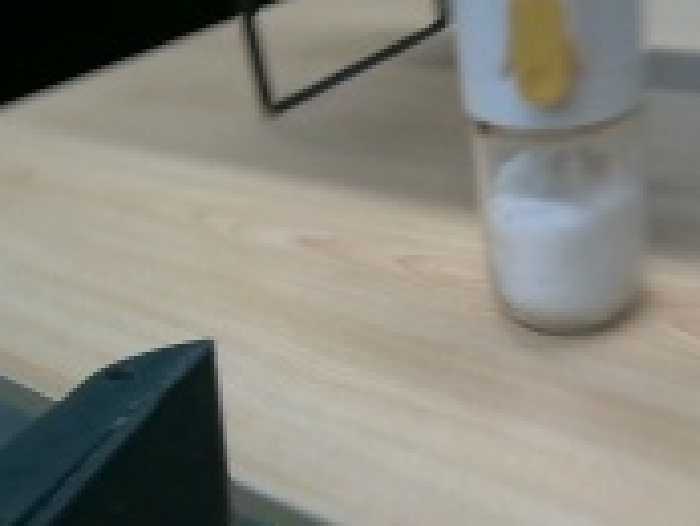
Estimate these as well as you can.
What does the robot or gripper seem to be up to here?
It may be getting ready to reach for the clear container of white contents, though no contact is visible yet.
Quick one: depth of the spot at <337, 74>? In centimetres, please.
71.9 centimetres
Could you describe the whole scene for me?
A clear container with a pale top and a yellow tab stands on a light wood-grain surface, partly filled with something white. A thin black frame is partly visible behind it, and a dark, angular gripper part shows at the lower left. The picture is rather blurry.
Compute the depth of the spot at <30, 107> in camera coordinates. In centimetres, please.
80.2 centimetres
Please tell me whether the spot at <422, 463> or the spot at <358, 18> is farther from the camera.
the spot at <358, 18>
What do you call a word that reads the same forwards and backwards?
A palindrome
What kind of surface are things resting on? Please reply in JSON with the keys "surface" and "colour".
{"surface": "wood-grain tabletop", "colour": "light beige"}
Can you see whether the jar @ <548, 123> or the spot at <341, 240> is farther from the camera?
the spot at <341, 240>
